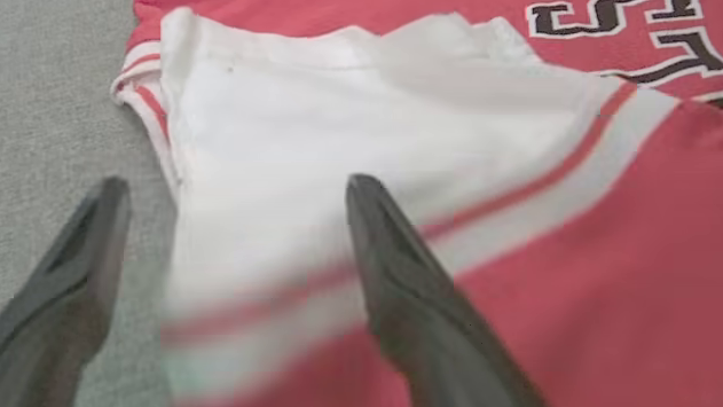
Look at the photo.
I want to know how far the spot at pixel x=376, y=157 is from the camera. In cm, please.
15.2 centimetres
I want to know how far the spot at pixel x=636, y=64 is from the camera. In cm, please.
20.1 centimetres
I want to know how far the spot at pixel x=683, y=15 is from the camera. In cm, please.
22.1 centimetres
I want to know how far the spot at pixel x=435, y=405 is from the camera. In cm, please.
7.6 centimetres
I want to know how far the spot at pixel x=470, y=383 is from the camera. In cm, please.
7.4 centimetres
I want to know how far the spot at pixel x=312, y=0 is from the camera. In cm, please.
21.5 centimetres
